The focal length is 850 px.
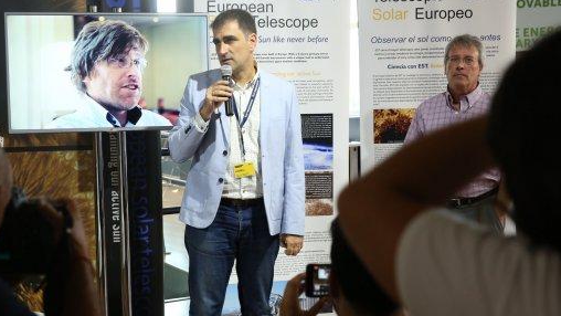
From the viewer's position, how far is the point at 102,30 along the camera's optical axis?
13.5 feet

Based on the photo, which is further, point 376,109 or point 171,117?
point 376,109

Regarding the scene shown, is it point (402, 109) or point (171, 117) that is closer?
point (171, 117)

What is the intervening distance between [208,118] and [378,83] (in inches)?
62.7

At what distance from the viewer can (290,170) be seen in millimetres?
3985

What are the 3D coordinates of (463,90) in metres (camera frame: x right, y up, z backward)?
(1.03, 0.38, -4.81)

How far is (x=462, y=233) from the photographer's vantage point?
82 centimetres

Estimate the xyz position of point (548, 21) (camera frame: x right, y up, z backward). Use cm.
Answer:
(194, 99, -620)

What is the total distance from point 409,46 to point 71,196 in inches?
84.9

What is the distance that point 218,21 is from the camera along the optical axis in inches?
156

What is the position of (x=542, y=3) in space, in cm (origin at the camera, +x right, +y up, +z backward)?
(190, 112, -620)

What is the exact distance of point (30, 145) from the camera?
4.66 meters

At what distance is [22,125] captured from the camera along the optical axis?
161 inches

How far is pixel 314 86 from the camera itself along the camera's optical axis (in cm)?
477

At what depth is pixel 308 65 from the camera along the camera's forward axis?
476cm

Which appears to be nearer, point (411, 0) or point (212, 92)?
point (212, 92)

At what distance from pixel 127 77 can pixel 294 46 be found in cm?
103

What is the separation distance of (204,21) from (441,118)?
1495mm

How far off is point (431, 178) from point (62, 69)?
3.49 meters

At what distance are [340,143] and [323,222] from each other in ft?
1.54

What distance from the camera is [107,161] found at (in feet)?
14.7
